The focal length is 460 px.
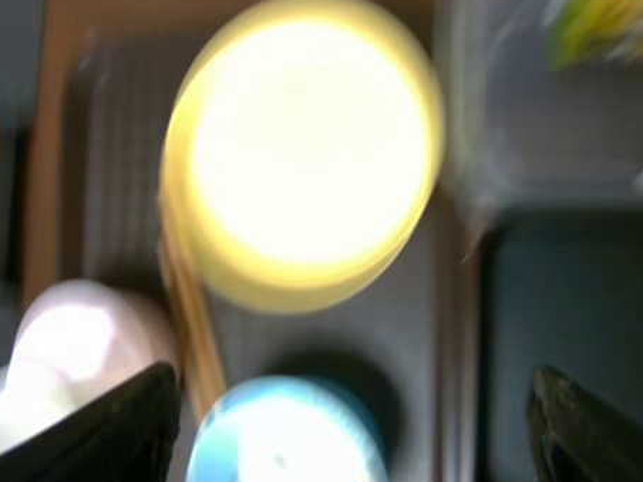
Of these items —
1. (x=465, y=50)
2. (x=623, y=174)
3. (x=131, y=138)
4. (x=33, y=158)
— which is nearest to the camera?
(x=623, y=174)

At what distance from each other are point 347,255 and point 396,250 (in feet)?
0.101

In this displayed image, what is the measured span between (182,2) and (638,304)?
1.190 feet

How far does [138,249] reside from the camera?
354mm

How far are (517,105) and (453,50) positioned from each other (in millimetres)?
52

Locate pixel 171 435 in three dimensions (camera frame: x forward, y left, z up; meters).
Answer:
(0.093, 0.030, -0.039)

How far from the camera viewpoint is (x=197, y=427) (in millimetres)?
337

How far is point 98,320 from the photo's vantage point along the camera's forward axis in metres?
0.300

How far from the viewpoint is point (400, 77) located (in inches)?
10.88

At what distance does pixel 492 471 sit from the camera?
0.268m

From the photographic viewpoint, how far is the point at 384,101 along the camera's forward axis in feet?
0.933

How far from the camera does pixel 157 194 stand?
349 mm

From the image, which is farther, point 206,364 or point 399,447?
point 206,364

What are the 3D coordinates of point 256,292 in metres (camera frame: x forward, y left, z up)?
(0.321, 0.044, -0.035)

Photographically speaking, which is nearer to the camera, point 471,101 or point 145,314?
point 471,101

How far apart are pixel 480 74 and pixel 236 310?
0.220 metres

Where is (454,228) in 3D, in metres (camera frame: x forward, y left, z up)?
(0.275, -0.081, 0.008)

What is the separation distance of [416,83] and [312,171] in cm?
8.5

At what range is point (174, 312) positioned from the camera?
34.3cm

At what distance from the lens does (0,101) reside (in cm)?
37.1

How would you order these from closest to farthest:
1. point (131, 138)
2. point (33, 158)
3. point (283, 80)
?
1. point (283, 80)
2. point (131, 138)
3. point (33, 158)

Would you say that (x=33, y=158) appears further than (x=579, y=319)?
Yes
